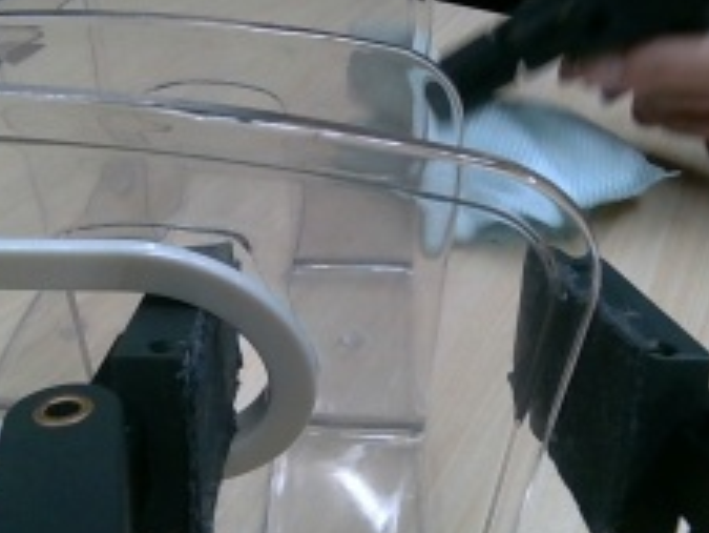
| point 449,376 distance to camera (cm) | 24 |
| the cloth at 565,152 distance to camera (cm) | 32 |
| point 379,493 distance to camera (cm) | 20 |
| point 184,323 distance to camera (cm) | 8 |
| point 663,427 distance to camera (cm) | 7 |
